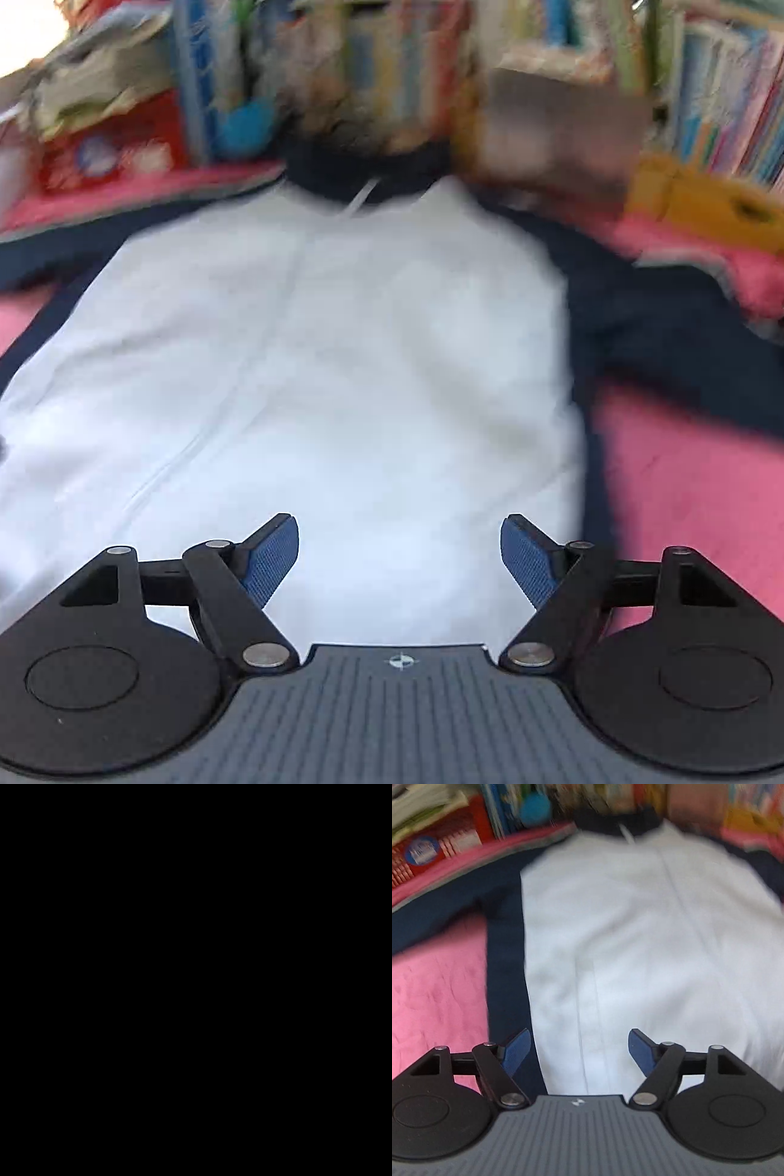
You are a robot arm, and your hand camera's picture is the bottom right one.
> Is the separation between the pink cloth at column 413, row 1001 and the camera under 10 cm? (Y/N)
N.
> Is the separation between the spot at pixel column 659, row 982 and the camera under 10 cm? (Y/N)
N.
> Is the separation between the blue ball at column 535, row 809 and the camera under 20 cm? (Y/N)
N.
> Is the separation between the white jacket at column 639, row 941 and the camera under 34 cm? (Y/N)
Y.
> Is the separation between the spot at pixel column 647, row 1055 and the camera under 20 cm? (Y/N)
Y.
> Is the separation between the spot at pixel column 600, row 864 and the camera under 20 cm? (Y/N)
N.
